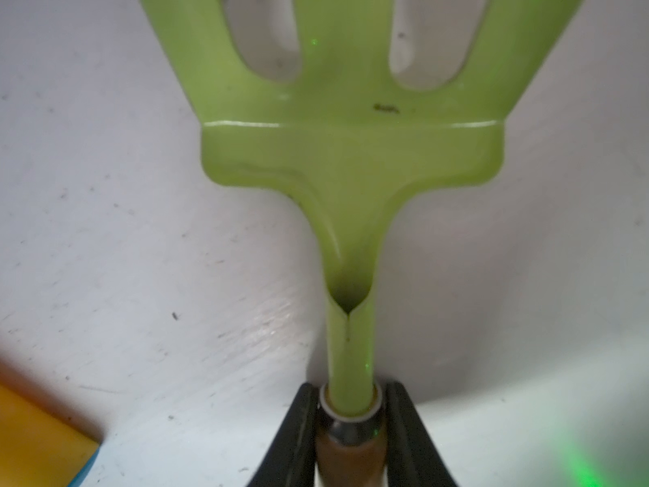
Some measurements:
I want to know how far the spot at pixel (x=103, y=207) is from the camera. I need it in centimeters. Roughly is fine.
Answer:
From where the picture was taken, the spot at pixel (x=103, y=207) is about 8 cm away.
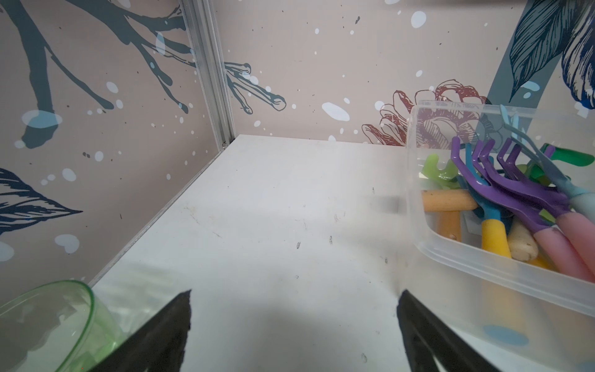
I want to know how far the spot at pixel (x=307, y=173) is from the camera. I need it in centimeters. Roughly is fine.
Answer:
From where the picture was taken, the spot at pixel (x=307, y=173) is about 36 cm away.
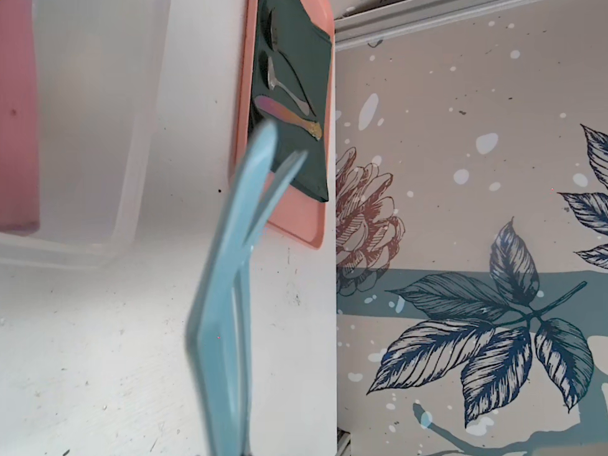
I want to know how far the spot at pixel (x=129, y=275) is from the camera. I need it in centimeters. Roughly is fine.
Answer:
From where the picture was taken, the spot at pixel (x=129, y=275) is about 29 cm away.
